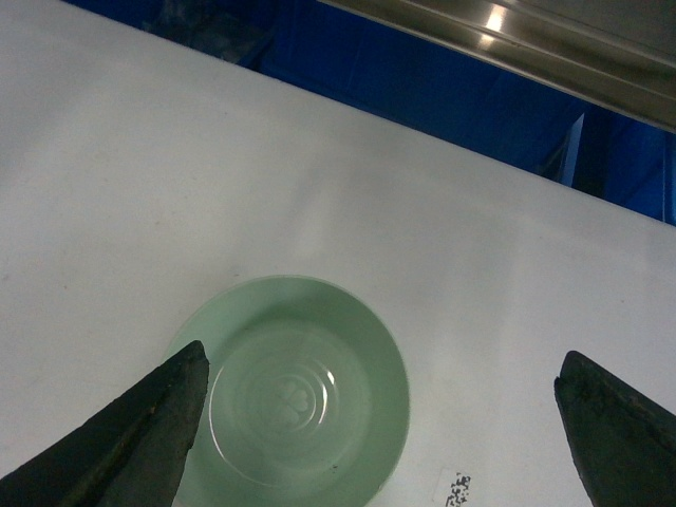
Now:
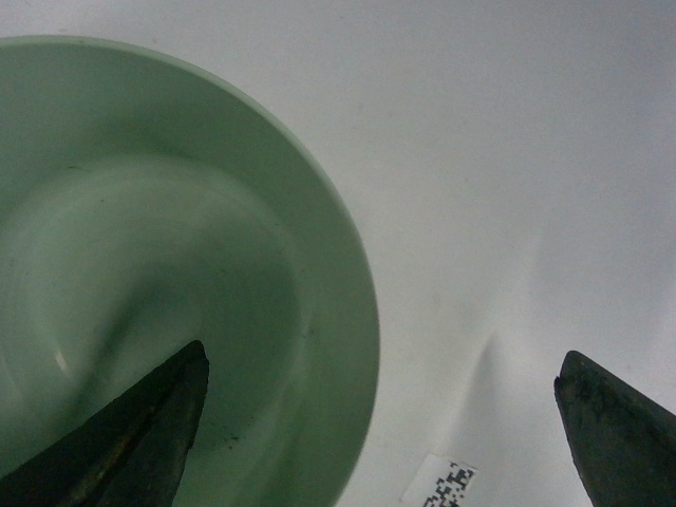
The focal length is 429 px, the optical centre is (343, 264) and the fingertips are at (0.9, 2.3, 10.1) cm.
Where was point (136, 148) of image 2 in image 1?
[280, 315]
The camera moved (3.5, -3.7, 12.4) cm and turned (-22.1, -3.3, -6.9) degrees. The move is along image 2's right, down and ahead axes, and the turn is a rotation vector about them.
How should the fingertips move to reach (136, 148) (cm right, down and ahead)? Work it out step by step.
Match in image 1: (280, 315)
Lens distortion: small
Corrected for the turn = (280, 315) rotated by (22.1, 3.3, 6.9) degrees = (308, 140)
Disparity in x = 308 - 136 = 172 px
Pixels from centre = 308 - 343 = -35 px
Depth = (focal length * move right - pixels from centre * move ahead) / disparity = (429 * 3.5 - (-35) * 12.4) / 172 = (1501.5 - (-434)) / 172 = 1935.5 / 172 = 11.3 cm
Right of the camera = (x - centre x) * depth / focal length = (136 - 343) * 11.3 / 429 = -5.5 cm
Down from the camera = (y - centre y) * depth / focal length = (148 - 264) * 11.3 / 429 = -3.1 cm
From the fingertips = (right, down, depth) - fingertips = (-5.5, -3.1, 11.3) - (0.9, 2.3, 10.1) = (-6.4, -5.4, 1.2) cm
Between the fingers? no
